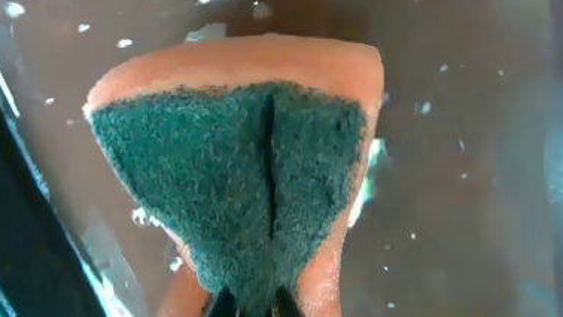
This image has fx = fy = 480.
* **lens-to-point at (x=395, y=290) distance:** 182 mm
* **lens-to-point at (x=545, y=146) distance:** 155 mm
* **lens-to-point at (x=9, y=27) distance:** 137 mm
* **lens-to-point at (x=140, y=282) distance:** 180 mm
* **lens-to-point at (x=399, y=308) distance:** 186 mm
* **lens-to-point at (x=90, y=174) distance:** 160 mm
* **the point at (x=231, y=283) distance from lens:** 89 mm
